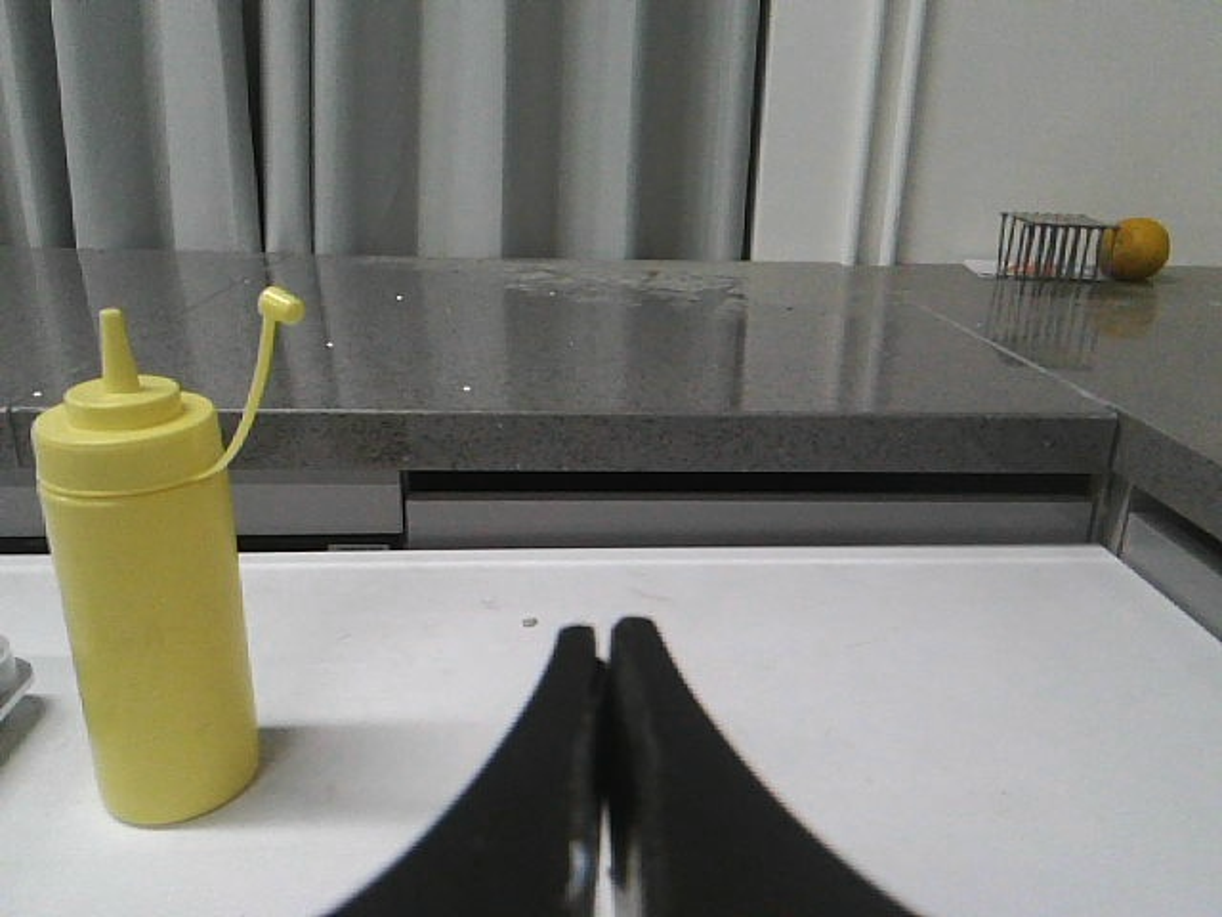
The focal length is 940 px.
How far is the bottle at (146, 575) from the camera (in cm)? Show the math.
True size ≈ 17.7 cm
Edge pixels: (123, 823), (166, 380)
Apparent size = sqrt((166 - 123)^2 + (823 - 380)^2) = 445 px
Depth = focal length * true size / apparent size = 940 * 17.7 / 445 = 37.4 cm
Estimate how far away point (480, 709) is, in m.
0.45
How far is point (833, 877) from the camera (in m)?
0.06
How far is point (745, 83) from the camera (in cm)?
113.9
